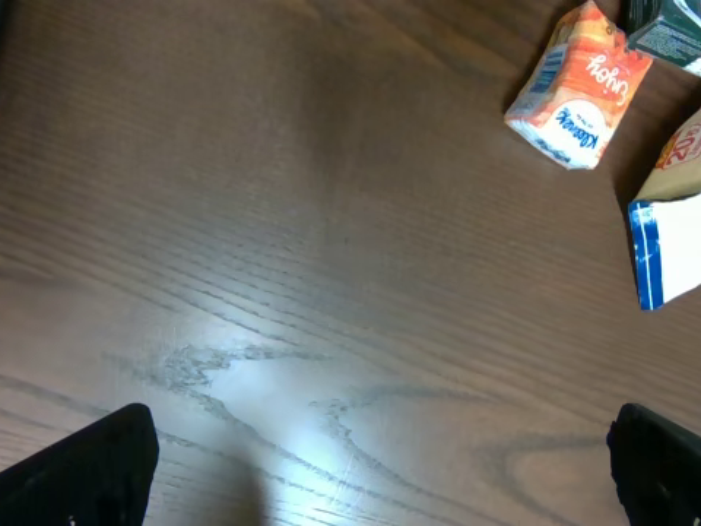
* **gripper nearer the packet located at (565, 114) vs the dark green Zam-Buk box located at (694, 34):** The packet
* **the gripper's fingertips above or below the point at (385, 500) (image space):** Above
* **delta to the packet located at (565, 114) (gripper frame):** 3.8 inches to the right, 1.3 inches up, 7.2 inches forward
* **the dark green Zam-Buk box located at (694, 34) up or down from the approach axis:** Up
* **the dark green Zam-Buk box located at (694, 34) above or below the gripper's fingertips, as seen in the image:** Above
